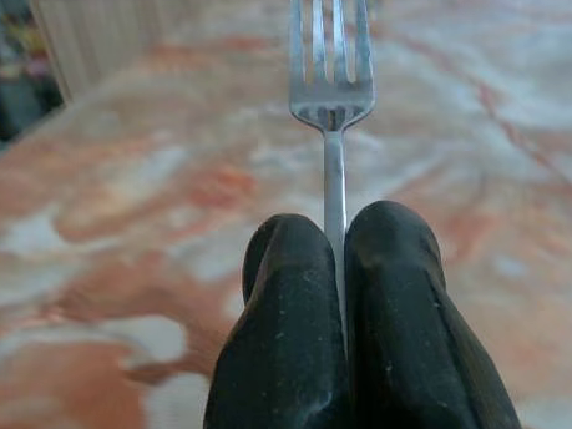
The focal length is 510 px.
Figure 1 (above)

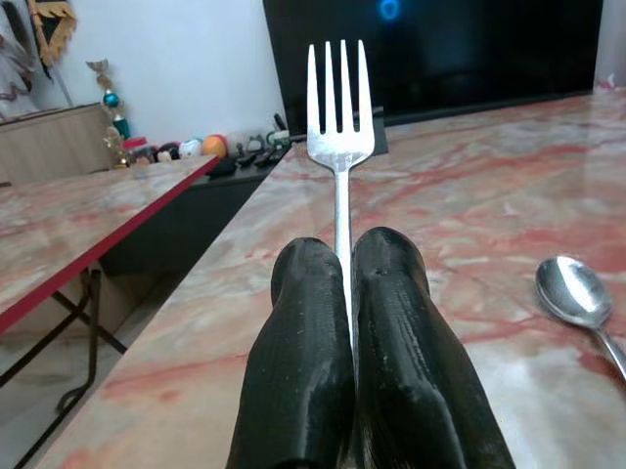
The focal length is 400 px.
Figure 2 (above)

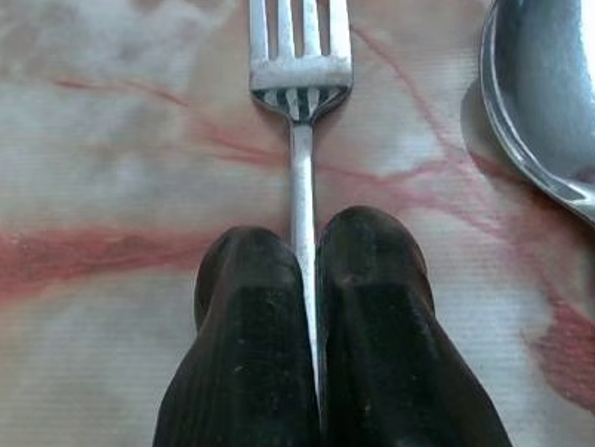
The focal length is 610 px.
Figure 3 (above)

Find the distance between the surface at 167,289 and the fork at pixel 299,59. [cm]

About 6.2 centimetres.

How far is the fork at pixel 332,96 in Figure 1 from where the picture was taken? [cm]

The camera is 13.8 centimetres from the fork at pixel 332,96 in Figure 1.

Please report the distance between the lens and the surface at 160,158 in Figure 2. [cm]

Its depth is about 170.4 centimetres.

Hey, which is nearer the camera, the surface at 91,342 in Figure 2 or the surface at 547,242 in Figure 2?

Pretty sure it's the surface at 547,242 in Figure 2.

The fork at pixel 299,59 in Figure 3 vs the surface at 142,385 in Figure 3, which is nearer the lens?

It's the surface at 142,385 in Figure 3.

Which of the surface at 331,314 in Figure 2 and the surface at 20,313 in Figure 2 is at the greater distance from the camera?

The surface at 20,313 in Figure 2 is further away.

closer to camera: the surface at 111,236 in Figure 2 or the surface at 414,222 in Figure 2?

It's the surface at 414,222 in Figure 2.

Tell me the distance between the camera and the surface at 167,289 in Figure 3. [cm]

About 11.7 centimetres.

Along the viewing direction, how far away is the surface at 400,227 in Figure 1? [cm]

It's 9.0 centimetres away.

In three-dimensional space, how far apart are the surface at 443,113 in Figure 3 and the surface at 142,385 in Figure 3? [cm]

Estimated: 8.3 centimetres.

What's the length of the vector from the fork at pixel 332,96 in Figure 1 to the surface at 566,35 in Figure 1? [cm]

~42.3 centimetres

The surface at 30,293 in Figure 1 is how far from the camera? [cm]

About 21.9 centimetres from the camera.

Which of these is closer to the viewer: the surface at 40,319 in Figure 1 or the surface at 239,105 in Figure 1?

Should be the surface at 40,319 in Figure 1.

